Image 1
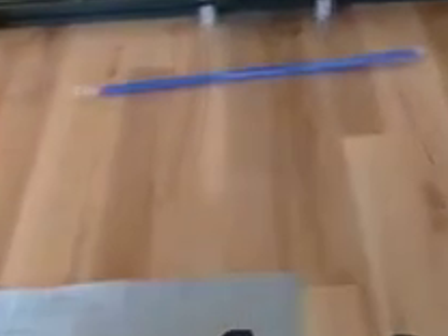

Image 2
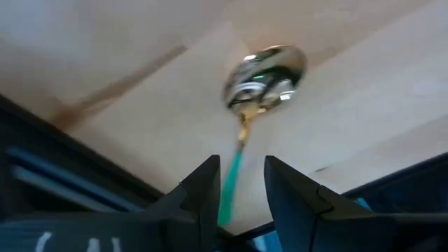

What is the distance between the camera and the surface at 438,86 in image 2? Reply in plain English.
About 17 centimetres.

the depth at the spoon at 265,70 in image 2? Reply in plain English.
About 14 centimetres from the camera.

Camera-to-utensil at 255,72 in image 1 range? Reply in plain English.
It's roughly 61 centimetres from the lens.

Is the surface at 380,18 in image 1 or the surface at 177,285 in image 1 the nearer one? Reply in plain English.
the surface at 177,285 in image 1

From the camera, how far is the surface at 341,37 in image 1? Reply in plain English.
The surface at 341,37 in image 1 sits about 64 centimetres away.

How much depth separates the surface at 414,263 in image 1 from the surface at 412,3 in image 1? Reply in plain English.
My estimate is 27 centimetres.

